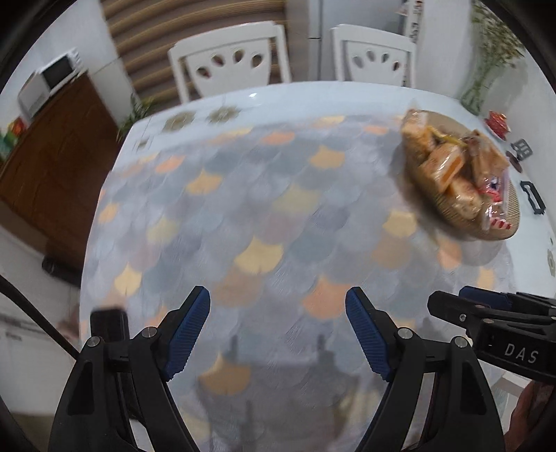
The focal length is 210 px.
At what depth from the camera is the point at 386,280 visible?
22.1 cm

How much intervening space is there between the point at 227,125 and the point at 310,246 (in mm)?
303

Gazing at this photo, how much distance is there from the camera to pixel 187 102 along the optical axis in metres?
0.549

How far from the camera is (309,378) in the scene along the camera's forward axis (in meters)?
0.181

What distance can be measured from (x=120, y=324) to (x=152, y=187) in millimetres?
219

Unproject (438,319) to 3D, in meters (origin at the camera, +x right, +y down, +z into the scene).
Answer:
(0.201, 0.106, 0.191)

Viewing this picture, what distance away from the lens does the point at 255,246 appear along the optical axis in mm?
252

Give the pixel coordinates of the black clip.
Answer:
(532, 198)

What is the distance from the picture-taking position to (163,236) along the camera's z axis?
10.43 inches

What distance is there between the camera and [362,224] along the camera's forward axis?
0.837 feet

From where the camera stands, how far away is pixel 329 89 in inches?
17.37

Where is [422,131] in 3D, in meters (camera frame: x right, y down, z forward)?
(0.198, -0.138, 0.214)

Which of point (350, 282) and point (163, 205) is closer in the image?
point (350, 282)

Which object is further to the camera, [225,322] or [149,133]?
[149,133]

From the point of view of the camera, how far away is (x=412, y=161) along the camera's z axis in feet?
0.782

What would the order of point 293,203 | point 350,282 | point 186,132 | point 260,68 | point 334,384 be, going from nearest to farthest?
point 334,384 < point 350,282 < point 293,203 < point 186,132 < point 260,68

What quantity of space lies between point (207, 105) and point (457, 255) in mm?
591

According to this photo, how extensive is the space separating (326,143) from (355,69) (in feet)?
1.588
